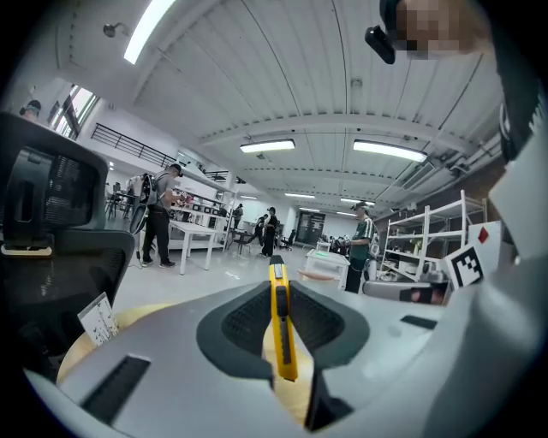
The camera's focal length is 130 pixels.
Along the viewing direction, how far away is the surface at (252, 210)?
Options: 3.75 m | 5.45 m
=> 5.45 m
What's the distance between the surface at (278, 103) and the surface at (252, 210)?
Options: 2.97 m | 4.21 m
=> 4.21 m
Is the surface at (159, 186) further back in the scene than the surface at (244, 157)?
Options: Yes | No
=> No
